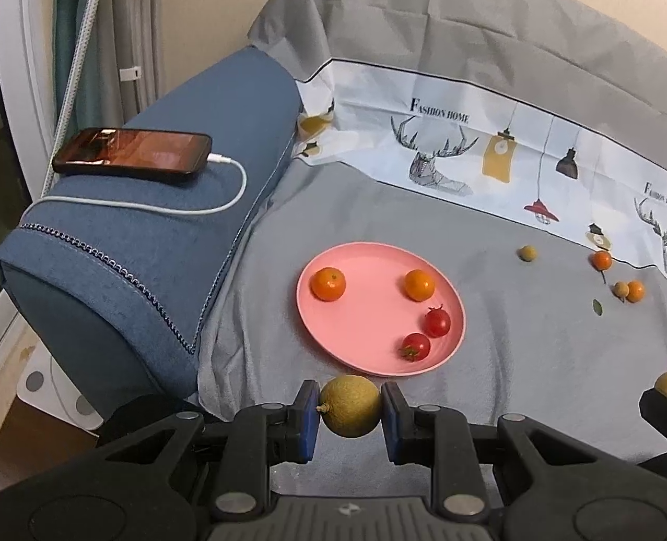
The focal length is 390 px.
When you look at this picture and think about how far things are from the camera, which would you say is nearer, the point at [211, 279] or the point at [155, 10]?
[A] the point at [211, 279]
[B] the point at [155, 10]
A
When you look at this picture and think about how far things are from the camera, which would you say is nearer, the point at [349, 45] or the point at [199, 48]?
[A] the point at [349, 45]
[B] the point at [199, 48]
A
When you look at this picture and think about how far things are from the camera, which would you say is nearer, the point at [86, 106] or the point at [147, 103]?
[A] the point at [86, 106]
[B] the point at [147, 103]
A
